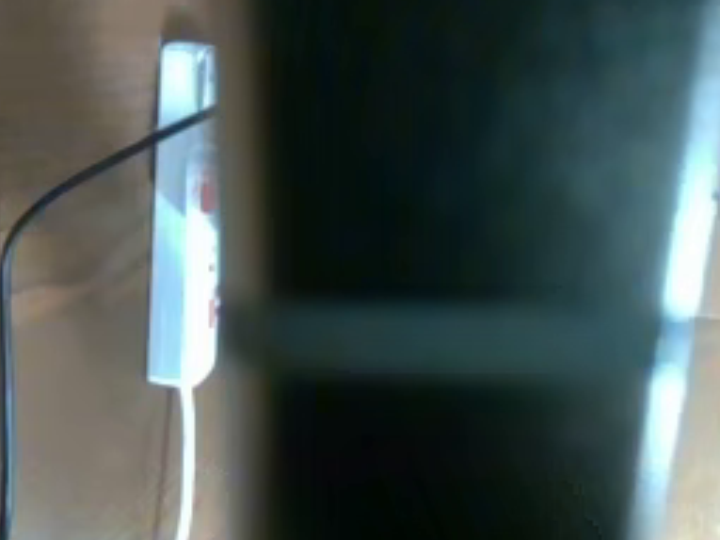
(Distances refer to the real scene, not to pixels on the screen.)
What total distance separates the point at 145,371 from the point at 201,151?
0.456 feet

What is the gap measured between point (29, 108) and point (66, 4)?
0.06 metres

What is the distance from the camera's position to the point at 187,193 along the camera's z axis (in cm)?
52.4

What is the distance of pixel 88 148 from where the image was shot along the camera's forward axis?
1.525 ft

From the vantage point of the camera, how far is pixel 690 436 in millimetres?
896

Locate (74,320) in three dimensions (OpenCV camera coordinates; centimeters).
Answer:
(-14.6, 2.6, 47.4)

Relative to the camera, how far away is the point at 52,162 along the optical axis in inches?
17.15

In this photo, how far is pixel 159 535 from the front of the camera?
607 mm

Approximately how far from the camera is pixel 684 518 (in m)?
0.91

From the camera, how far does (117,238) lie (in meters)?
0.51

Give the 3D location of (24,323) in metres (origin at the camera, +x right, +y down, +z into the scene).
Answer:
(-0.156, 0.025, 0.429)

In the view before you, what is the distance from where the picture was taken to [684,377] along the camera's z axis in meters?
0.89

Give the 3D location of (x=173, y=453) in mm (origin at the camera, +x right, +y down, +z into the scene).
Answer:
(-124, 122, 615)

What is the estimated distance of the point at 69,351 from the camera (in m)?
0.47
